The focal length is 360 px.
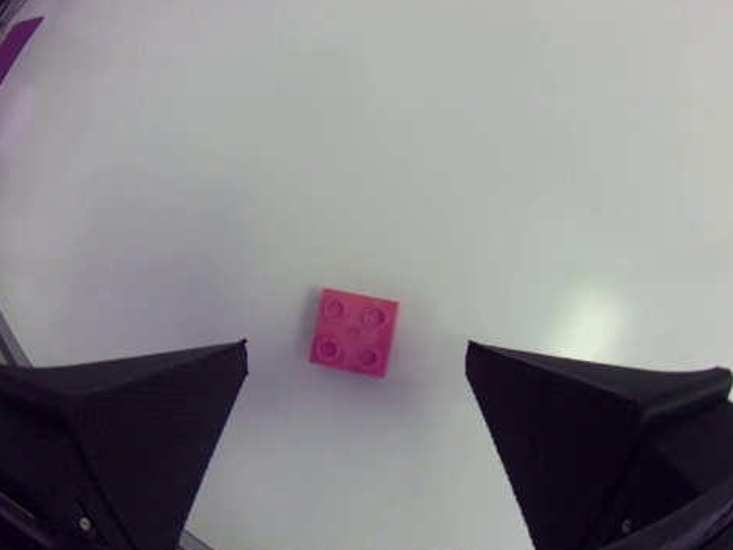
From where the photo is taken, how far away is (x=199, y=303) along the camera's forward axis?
17.2cm

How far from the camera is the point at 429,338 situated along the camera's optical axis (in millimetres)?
157

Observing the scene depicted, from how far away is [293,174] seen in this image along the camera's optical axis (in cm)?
17.3

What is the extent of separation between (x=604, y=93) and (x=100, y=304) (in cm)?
33.6

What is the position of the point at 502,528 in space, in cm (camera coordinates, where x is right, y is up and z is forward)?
(6.9, -13.0, 14.0)

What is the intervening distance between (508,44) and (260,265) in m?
0.189

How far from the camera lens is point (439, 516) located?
0.145 metres

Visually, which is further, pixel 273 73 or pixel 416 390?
pixel 273 73

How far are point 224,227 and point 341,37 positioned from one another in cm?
13.2

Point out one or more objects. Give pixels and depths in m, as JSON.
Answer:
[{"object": "pink-red duplo brick", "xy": [353, 331], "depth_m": 0.140}]

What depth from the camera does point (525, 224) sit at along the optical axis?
0.157 meters

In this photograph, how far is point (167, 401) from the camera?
0.062 metres

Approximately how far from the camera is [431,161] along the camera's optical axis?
16.6 cm

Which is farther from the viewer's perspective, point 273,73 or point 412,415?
point 273,73

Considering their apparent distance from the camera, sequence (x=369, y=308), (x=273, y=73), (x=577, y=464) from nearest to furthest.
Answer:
(x=577, y=464) → (x=369, y=308) → (x=273, y=73)

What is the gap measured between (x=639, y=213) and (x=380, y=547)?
8.69 inches

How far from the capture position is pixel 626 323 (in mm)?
145

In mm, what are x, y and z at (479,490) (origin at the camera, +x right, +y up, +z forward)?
(55, -105, 145)
